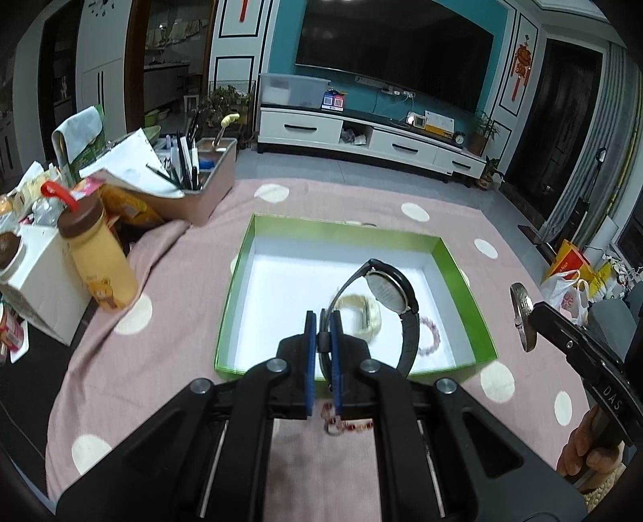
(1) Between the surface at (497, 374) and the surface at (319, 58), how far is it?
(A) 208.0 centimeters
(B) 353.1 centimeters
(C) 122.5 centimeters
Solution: A
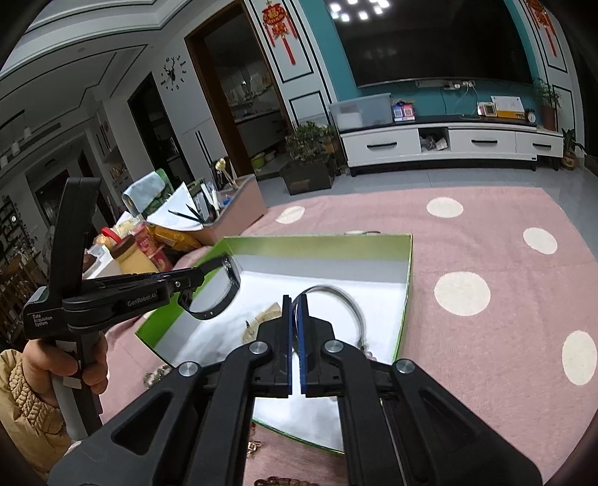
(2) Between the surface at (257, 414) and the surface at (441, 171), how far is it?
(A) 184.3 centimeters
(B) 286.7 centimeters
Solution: A
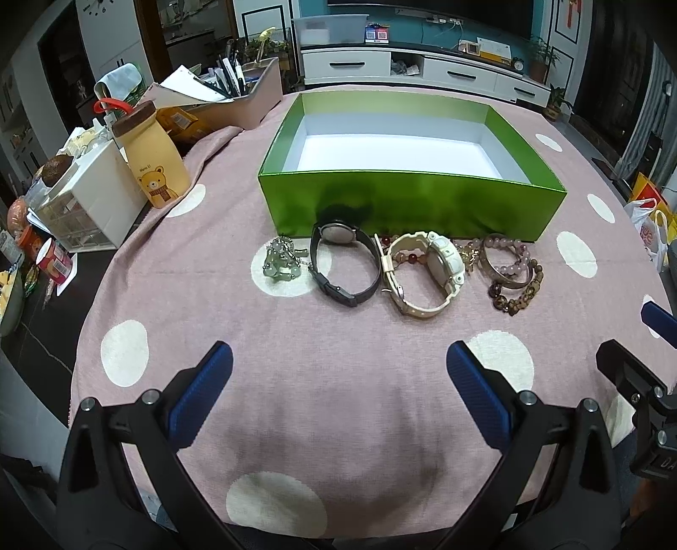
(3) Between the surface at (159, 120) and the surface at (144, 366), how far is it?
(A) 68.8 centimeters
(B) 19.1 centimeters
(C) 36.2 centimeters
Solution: C
